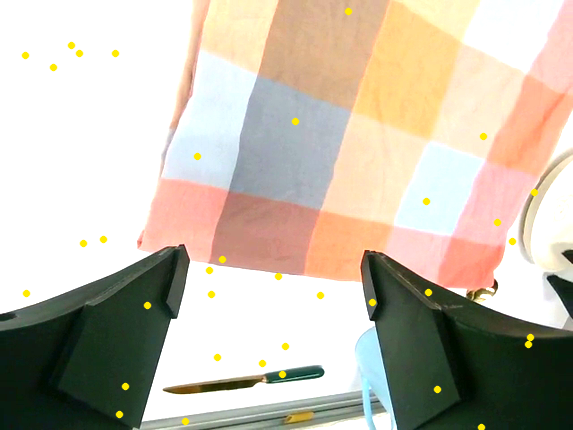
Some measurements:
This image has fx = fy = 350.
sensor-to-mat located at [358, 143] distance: 35.2 centimetres
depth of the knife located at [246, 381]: 41.1 centimetres
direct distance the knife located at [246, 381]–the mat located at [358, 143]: 29.7 centimetres
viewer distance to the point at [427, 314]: 8.6 centimetres
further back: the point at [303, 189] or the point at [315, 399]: the point at [315, 399]
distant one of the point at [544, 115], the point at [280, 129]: the point at [544, 115]
